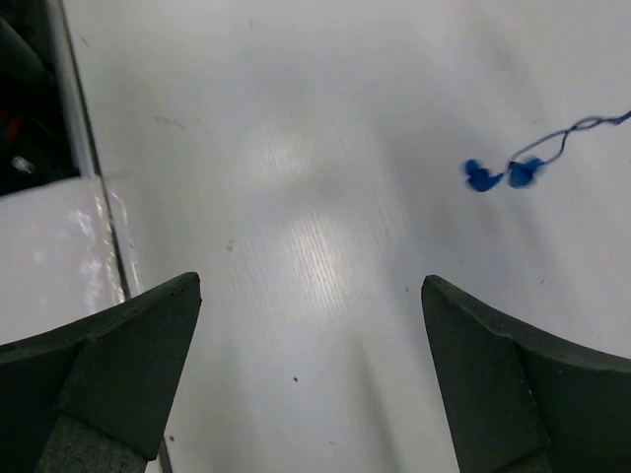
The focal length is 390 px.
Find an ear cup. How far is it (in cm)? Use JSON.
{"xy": [480, 181], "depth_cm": 33.1}
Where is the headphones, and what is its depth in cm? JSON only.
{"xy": [523, 172], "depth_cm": 32.9}
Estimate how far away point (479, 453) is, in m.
0.095
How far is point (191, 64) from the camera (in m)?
0.353
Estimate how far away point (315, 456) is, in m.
0.271
